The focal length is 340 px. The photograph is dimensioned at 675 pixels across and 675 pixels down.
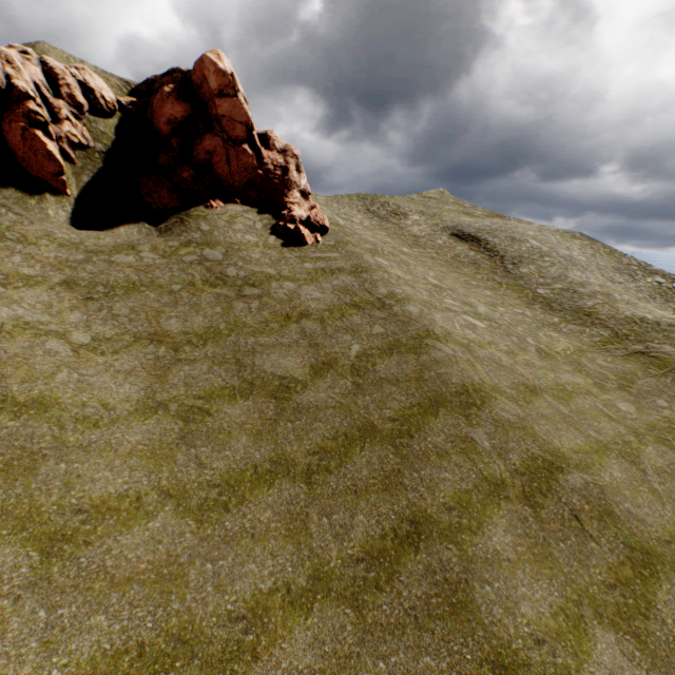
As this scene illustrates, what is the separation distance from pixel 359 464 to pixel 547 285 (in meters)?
26.9

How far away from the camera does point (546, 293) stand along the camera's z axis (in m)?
28.1

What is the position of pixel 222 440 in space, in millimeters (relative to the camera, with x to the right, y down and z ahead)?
(-3588, 3194, 10484)

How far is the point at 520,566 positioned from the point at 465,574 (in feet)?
5.50

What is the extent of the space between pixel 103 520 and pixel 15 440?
126 inches

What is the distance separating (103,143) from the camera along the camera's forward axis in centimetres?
1930

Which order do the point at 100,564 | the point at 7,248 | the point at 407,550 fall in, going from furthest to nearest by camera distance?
the point at 7,248
the point at 407,550
the point at 100,564

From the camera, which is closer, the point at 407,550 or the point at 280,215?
the point at 407,550

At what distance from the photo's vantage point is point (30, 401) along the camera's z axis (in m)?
9.39

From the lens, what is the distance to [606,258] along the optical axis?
141 ft

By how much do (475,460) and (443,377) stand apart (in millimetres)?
3456

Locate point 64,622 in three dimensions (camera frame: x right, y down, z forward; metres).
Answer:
(-5.30, 5.55, 6.57)

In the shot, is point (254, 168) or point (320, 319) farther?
point (254, 168)

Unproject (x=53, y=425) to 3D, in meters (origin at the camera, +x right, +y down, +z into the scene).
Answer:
(-7.73, 2.40, 9.18)

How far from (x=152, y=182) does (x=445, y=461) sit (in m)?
21.6

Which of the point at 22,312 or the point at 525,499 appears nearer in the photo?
the point at 525,499

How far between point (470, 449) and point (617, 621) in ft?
16.4

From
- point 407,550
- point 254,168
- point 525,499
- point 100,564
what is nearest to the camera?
point 100,564

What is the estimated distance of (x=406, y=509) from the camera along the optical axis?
955 centimetres

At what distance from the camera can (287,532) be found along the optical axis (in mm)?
8891

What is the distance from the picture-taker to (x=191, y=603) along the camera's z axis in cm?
738

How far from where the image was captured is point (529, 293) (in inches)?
1112

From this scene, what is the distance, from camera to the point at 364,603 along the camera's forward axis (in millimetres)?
7906
